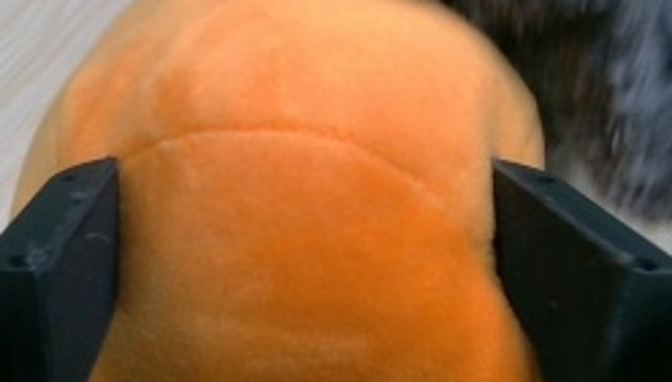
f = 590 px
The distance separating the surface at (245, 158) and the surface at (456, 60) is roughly 0.036 metres.
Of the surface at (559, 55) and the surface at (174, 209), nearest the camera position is the surface at (174, 209).
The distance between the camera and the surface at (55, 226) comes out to 0.069 metres.
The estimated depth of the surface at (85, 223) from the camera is 0.072 metres.
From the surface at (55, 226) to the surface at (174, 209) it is 0.018 metres.
